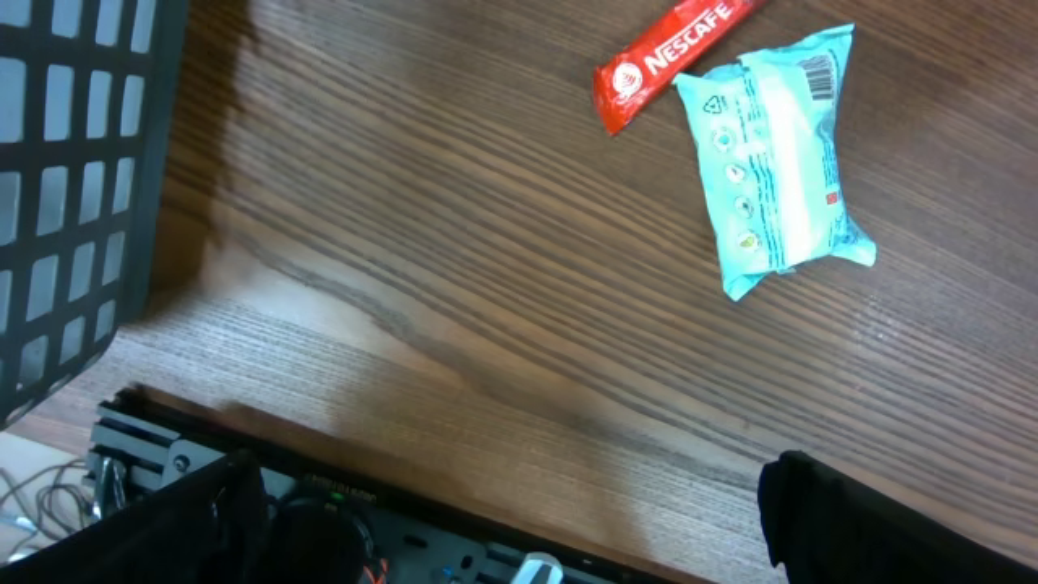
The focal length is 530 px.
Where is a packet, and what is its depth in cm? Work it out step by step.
Location: (763, 99)
Edges: (762, 50), (812, 258)
Size in pixels = √((812 − 762)² + (258 − 50)²) = 214 px
True size ≈ 10.5 cm
Distance = focal length × true size ÷ size in pixels = 530 × 10.5 ÷ 214 = 26.0 cm
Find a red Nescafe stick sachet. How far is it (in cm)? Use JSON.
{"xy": [639, 72], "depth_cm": 26.8}
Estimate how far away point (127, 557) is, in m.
0.064
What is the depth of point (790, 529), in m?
0.091
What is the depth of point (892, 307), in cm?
31.2
